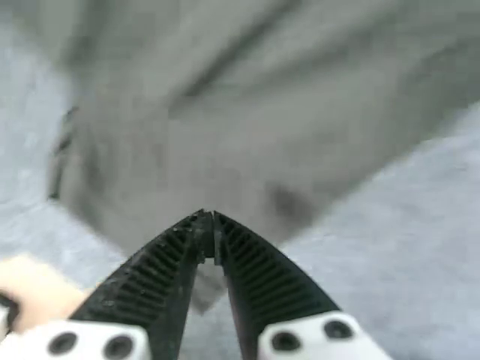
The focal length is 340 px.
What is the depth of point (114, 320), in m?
0.079
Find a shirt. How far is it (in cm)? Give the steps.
Location: (247, 112)
Opposite edges: (64, 127), (438, 127)
Apparent span = 438 - 64 = 374 px
True span: about 19.1 cm
Depth = focal length * true span / apparent span = 340 * 19.1 / 374 = 17.4 cm
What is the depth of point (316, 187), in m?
0.189
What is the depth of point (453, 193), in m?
0.196
